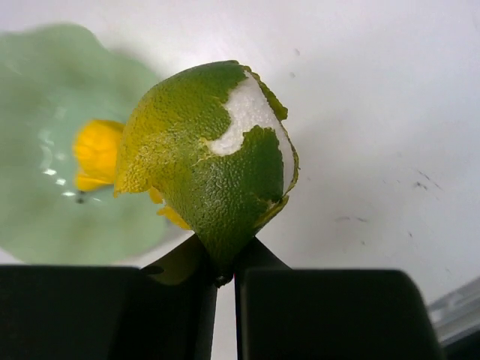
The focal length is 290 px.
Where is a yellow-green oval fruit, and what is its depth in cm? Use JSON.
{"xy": [206, 160], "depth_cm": 8.7}
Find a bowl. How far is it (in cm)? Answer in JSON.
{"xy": [37, 203], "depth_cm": 31.3}
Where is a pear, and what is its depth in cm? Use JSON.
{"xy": [96, 154], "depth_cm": 26.8}
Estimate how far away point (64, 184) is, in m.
0.331
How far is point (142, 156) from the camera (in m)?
0.092
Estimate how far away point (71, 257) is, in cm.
29.1
